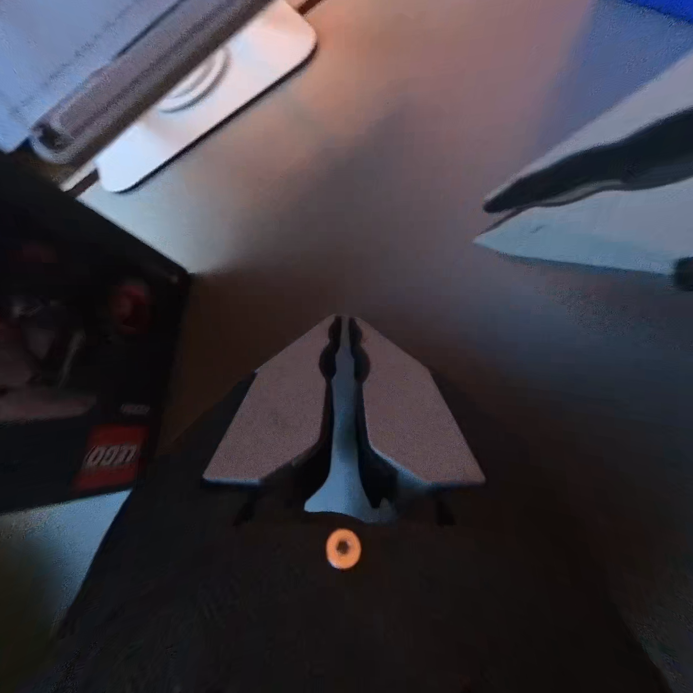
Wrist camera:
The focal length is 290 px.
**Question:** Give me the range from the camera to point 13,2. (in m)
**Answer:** I'd say 0.143 meters.

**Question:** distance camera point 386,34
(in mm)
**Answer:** Estimated at 223 millimeters.

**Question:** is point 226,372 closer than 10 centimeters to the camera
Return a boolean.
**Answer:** false

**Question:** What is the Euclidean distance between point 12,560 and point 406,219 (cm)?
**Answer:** The distance is about 32.4 centimeters.

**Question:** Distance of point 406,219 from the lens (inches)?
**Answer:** That's 6.8 inches.

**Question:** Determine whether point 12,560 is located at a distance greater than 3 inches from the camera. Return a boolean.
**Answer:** true

